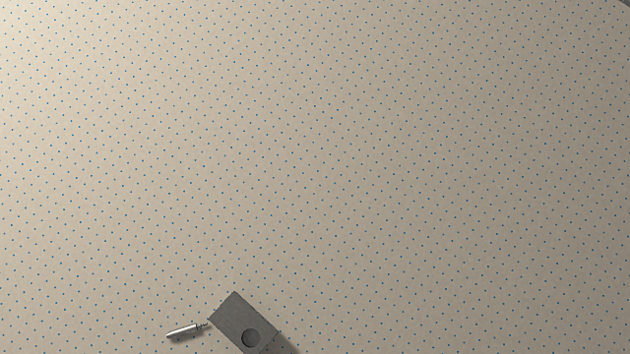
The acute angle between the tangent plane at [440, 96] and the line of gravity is 90 deg.
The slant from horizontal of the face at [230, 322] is 0 deg.
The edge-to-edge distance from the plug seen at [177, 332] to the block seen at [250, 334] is 0.006 metres.
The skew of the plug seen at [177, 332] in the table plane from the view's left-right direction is 18 deg.
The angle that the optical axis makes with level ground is 79 deg.
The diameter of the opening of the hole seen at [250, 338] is 0.023 metres.
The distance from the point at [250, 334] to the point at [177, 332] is 0.092 metres.
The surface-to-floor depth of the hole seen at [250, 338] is 0.019 metres.
